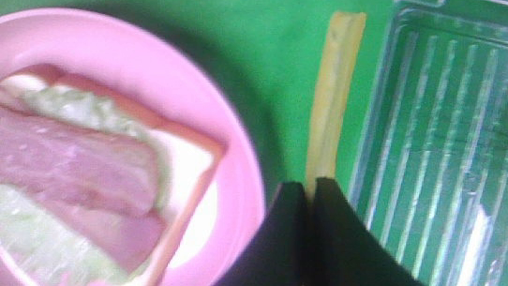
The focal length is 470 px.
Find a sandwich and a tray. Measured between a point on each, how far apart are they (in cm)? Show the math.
Sandwich: pixel (105, 179), depth ≈ 25.5 cm
Tray: pixel (478, 77), depth ≈ 26.0 cm
Difference across the image ≈ 21.1 cm
Depth difference = 26.0 - 25.5 = 0.5 cm
Straight-line distance = √(difference across the image² + depth difference²) = √(21.1² + 0.5²) = 21.1 cm
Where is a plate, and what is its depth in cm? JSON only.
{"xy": [103, 48], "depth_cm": 27.0}
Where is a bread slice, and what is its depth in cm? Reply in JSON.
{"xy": [192, 156], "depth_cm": 25.8}
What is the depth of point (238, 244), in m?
0.269
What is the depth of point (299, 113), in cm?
27.2
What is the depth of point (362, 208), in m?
0.275
